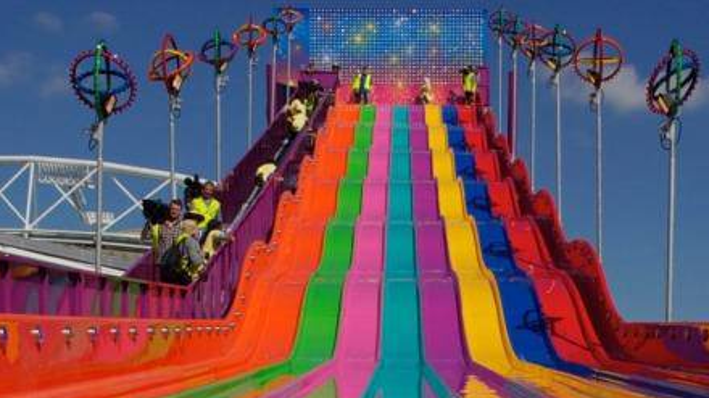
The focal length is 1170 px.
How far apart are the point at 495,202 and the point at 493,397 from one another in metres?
12.2

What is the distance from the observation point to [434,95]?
34.6m

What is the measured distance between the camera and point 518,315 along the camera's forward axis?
50.4 ft

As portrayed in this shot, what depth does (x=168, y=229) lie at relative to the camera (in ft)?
44.8

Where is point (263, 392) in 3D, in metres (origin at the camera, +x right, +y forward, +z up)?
(-0.74, 9.46, -1.57)

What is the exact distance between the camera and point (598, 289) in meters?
15.5

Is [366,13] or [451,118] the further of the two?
[366,13]

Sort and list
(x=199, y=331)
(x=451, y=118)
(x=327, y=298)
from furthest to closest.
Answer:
(x=451, y=118)
(x=327, y=298)
(x=199, y=331)

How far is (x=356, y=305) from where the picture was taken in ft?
50.5

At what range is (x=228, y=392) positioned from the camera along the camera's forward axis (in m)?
9.20

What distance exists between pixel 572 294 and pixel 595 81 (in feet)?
19.3

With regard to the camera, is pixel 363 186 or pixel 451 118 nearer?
pixel 363 186

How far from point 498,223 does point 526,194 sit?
5.24 feet

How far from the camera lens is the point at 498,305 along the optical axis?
15392mm

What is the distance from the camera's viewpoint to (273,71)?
3391 centimetres

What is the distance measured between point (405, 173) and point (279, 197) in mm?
4053

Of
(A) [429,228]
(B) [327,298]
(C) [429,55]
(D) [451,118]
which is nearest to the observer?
(B) [327,298]

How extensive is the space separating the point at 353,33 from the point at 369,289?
21.4 metres

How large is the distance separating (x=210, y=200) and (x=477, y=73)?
69.9ft

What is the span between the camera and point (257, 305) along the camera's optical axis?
15.2 m

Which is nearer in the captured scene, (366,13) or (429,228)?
(429,228)

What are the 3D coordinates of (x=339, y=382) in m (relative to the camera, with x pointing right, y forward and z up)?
(-0.14, 10.80, -1.70)

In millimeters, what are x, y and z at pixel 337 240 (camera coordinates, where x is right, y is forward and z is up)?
(-268, 18488, -664)
